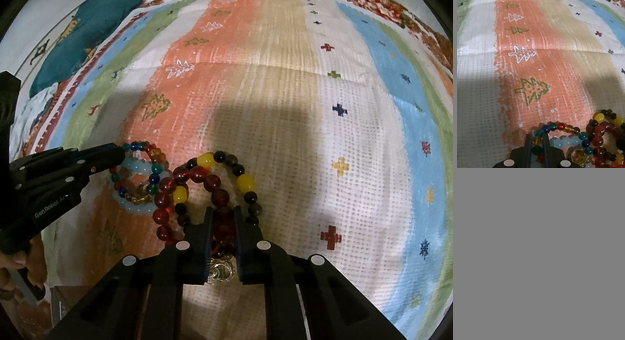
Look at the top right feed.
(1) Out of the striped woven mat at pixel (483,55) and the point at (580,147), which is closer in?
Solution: The point at (580,147).
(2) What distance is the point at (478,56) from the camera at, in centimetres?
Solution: 18.0 cm.
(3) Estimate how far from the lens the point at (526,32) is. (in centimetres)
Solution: 23.2 cm.
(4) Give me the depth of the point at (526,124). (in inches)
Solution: 5.3 in.
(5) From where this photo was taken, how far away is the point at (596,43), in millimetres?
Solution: 259 mm.
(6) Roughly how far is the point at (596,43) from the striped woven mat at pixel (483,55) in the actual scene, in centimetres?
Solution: 22.2 cm.
